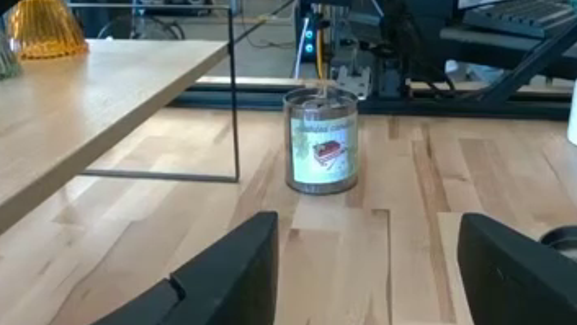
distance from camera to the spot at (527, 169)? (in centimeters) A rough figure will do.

37 centimeters

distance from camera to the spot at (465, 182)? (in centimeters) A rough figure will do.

36 centimeters

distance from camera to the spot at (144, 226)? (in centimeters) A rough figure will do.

35 centimeters

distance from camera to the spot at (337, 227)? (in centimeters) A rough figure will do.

33 centimeters

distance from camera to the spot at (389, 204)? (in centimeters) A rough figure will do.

35 centimeters

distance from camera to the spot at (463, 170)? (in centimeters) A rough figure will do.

38 centimeters

